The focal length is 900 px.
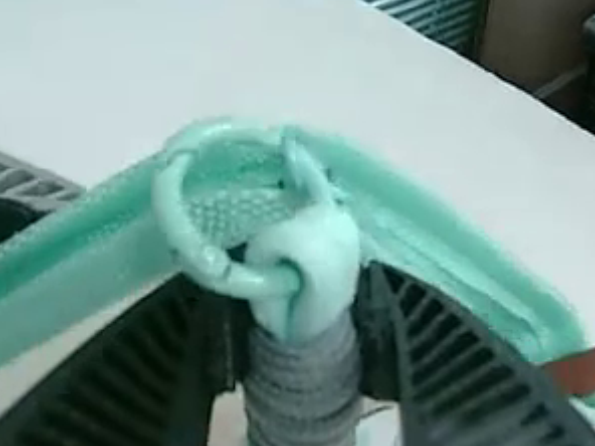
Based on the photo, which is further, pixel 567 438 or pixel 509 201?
pixel 509 201

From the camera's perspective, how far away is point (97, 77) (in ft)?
1.598

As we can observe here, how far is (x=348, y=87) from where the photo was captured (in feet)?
1.672

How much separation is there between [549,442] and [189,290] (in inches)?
1.97

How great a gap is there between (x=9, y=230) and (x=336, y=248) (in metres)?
0.060

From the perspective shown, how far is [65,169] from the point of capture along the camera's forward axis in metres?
0.432

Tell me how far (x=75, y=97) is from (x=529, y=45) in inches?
49.51

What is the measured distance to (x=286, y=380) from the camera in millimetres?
125

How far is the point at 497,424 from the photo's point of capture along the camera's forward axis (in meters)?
0.097

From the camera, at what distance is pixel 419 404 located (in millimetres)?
101

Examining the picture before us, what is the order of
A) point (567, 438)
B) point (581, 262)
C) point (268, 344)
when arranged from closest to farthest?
point (567, 438), point (268, 344), point (581, 262)

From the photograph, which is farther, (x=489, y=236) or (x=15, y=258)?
(x=489, y=236)

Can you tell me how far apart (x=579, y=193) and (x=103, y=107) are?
0.251 m

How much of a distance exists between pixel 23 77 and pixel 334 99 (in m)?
0.166

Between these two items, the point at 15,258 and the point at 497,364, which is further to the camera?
the point at 15,258

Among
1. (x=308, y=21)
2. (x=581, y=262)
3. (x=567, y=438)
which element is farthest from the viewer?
(x=308, y=21)

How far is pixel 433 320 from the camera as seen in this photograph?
4.65 inches

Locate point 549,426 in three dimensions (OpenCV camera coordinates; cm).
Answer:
(2.7, 2.2, 9.8)

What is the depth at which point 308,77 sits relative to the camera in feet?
1.678

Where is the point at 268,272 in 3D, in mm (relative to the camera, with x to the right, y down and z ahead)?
(-4, 6, 116)

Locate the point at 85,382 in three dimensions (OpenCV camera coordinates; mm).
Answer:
(-23, 17, 103)

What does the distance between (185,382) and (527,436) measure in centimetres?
3.7

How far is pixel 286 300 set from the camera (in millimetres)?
119
